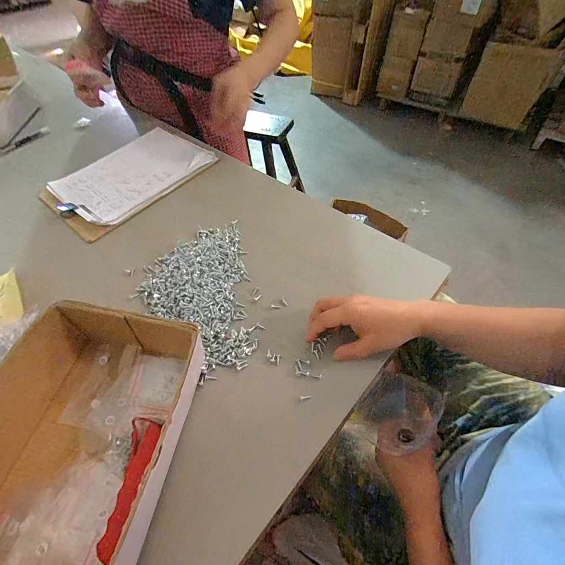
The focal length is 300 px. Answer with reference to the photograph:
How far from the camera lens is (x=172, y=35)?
69.8 centimetres

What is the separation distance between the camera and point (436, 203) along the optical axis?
1962 millimetres

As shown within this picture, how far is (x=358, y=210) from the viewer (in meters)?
1.122

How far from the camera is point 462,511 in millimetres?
341

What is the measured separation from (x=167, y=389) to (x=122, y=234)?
0.331m

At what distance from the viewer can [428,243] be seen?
1805mm

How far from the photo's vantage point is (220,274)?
47.3cm

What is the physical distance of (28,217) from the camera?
696 millimetres

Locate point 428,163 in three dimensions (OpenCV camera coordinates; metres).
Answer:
(1.068, -0.871, 2.199)

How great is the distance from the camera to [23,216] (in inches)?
27.28

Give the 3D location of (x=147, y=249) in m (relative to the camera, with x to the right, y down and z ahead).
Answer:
(-0.249, -0.061, 0.555)

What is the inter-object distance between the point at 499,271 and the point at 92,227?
1.895m

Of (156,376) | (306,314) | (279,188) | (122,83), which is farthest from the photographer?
(122,83)

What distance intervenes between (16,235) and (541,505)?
0.949 meters

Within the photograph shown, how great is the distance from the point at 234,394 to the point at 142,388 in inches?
4.31

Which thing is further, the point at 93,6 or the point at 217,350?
the point at 93,6

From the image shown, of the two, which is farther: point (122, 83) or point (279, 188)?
point (122, 83)

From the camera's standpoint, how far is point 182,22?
26.81 inches

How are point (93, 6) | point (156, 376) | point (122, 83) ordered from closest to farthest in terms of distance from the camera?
point (156, 376) < point (93, 6) < point (122, 83)

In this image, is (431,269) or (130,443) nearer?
(130,443)

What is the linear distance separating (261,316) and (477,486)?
32.7 cm

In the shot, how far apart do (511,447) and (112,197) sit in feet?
2.424

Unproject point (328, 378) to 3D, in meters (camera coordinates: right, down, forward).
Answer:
(0.058, 0.121, 0.381)
